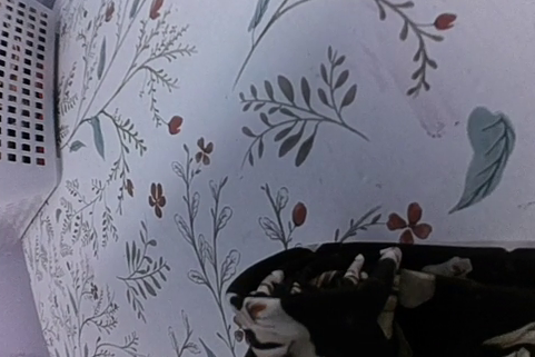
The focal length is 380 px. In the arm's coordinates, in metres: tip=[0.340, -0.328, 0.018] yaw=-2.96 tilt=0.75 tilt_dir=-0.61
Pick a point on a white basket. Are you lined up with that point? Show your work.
White basket: pixel (13, 167)
Spot straight below the gripper: (356, 315)
Gap right in the picture: about -0.270 m
Gap up in the picture: about 0.045 m
Picture right, in the arm's axes = (cos(yaw), sin(yaw)) = (cos(-2.96), sin(-2.96)) = (-0.984, -0.181)
Picture up, in the arm's axes = (-sin(yaw), cos(yaw)) = (0.181, -0.984)
Move = gap right * picture right + gap up * picture up = -0.270 * (-0.984, -0.181) + 0.045 * (0.181, -0.984) = (0.274, 0.005) m
Goal = tip + move = (0.340, -0.328) + (0.274, 0.005) = (0.614, -0.323) m
Distance to move = sqrt(0.274^2 + 0.005^2) = 0.274 m
Lined up (within 0.02 m)? 0.274 >= 0.02, so no
